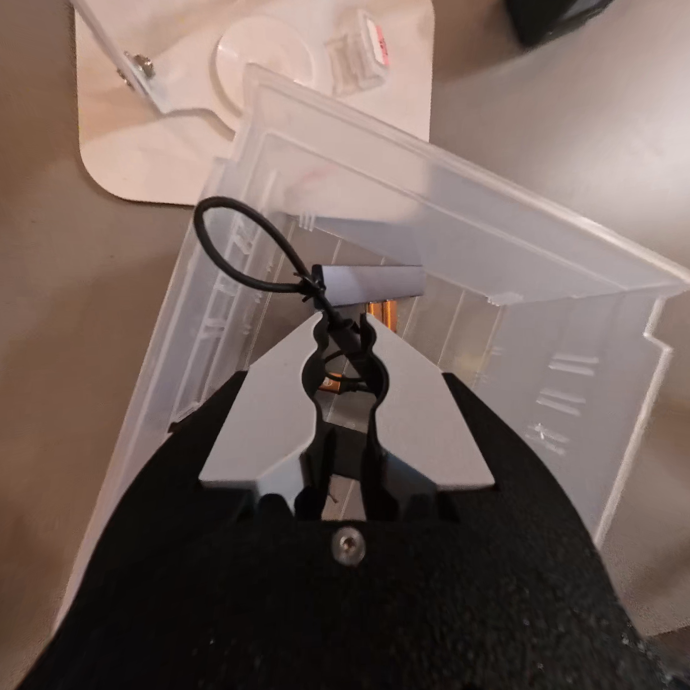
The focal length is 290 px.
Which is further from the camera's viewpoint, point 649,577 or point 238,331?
point 649,577

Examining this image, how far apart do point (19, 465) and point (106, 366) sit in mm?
85

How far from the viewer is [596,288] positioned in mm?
164

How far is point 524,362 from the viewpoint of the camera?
0.20m

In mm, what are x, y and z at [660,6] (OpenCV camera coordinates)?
(252, -270, 231)

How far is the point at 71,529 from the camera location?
0.20 m

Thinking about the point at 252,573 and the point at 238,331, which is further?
the point at 238,331

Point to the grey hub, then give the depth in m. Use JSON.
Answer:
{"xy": [369, 283], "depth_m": 0.181}

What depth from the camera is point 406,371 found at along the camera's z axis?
9.6 centimetres

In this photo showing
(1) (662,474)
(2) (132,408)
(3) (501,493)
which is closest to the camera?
(3) (501,493)

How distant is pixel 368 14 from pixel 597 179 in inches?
8.37

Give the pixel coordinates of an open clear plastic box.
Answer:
(523, 373)

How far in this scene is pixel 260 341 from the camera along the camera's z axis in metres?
0.21

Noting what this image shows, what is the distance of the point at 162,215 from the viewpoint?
0.19 metres

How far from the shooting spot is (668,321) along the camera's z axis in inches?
9.99

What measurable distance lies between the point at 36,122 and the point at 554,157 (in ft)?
1.18

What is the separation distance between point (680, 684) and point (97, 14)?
0.70m

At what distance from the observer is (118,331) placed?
0.19 metres

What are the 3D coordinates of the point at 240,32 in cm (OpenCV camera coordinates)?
(-6.5, -19.4, 18.0)
